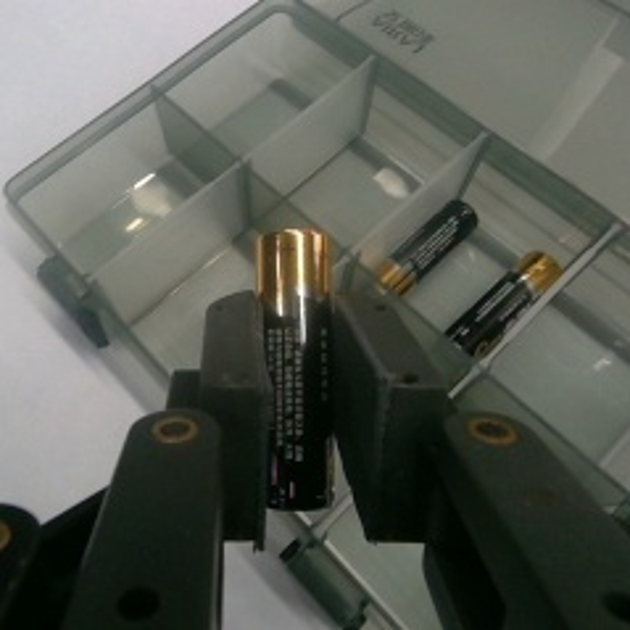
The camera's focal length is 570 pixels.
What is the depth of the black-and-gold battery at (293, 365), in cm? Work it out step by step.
True size ≈ 5.1 cm
Edge pixels: (293, 230), (293, 510)
Size in pixels = 510 − 230 = 280 px
Depth = focal length × true size ÷ size in pixels = 570 × 5.1 ÷ 280 = 10.4 cm
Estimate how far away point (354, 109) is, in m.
0.215
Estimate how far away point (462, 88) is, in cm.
23.3
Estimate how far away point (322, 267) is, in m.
0.110
